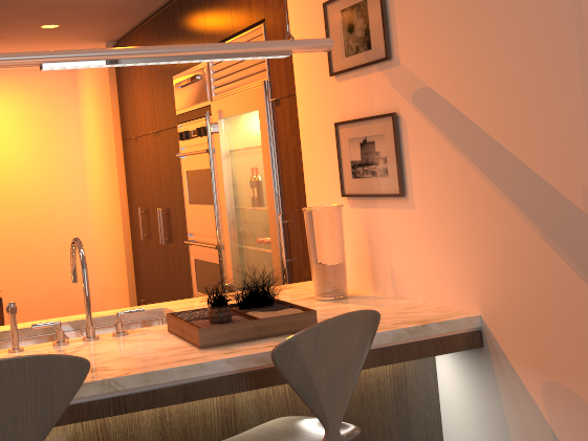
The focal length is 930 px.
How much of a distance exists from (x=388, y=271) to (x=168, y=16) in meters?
3.18

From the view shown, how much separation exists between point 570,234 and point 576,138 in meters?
0.26

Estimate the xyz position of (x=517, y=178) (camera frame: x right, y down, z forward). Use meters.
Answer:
(0.64, -0.12, 2.69)

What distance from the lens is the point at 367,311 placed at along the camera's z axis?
2.48 m

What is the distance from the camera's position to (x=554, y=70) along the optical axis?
2.47 meters

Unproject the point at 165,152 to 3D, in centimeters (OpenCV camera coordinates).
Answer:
(-90, -48, 645)

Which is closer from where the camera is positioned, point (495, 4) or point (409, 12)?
point (495, 4)

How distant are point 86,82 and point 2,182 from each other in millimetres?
1307

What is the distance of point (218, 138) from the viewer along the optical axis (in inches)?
206

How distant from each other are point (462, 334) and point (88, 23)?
461 cm

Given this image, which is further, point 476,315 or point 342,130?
point 342,130

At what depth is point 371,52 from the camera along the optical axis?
337cm

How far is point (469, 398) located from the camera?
308 cm

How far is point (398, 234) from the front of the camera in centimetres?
338

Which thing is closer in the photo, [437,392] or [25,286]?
[437,392]

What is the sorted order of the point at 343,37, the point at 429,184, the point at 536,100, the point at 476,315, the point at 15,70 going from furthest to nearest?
1. the point at 15,70
2. the point at 343,37
3. the point at 429,184
4. the point at 476,315
5. the point at 536,100

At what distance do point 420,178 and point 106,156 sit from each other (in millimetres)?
5356

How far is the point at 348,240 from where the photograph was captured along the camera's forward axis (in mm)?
3774

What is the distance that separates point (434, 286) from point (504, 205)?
53 cm

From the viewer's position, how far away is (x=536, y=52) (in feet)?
8.31

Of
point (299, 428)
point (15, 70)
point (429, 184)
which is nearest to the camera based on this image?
point (299, 428)

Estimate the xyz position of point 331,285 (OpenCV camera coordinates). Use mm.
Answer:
(140, 240, 3499)

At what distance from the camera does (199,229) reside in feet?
19.1
